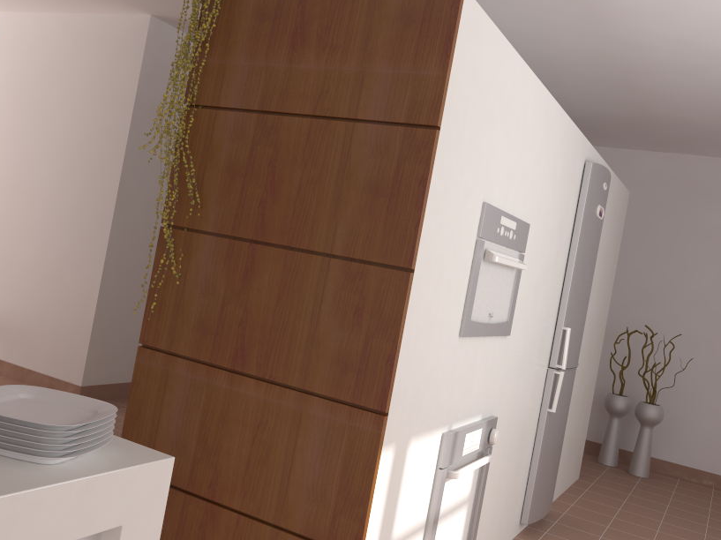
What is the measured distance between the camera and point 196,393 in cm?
244

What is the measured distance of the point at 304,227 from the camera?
2.31 metres

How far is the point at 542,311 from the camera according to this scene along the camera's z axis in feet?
12.0

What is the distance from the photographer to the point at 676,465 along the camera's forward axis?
618 centimetres

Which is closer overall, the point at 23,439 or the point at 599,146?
the point at 23,439

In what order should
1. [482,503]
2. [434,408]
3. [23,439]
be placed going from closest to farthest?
[23,439], [434,408], [482,503]

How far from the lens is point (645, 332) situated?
634cm

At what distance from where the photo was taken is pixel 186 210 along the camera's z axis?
2.50 metres

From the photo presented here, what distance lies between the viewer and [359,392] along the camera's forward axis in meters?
2.20

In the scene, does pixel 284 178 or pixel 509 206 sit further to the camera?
pixel 509 206

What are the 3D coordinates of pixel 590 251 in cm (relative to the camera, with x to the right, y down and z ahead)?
(120, -10, 413)

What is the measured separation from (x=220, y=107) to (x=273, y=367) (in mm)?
848

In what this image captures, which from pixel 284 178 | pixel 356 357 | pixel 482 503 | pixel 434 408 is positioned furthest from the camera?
pixel 482 503

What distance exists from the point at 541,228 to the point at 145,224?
9.35 feet

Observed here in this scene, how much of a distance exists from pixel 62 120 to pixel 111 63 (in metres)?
0.53

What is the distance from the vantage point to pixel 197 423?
243 cm

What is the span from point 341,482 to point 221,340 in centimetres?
57

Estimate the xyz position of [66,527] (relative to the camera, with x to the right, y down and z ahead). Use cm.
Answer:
(-44, 39, 118)

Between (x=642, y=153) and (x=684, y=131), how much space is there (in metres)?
0.92

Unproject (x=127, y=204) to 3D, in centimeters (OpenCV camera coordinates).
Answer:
(-151, -42, 499)

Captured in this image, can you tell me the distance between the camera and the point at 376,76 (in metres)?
2.24

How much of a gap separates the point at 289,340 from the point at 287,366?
8cm

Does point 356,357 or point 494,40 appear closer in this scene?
point 356,357
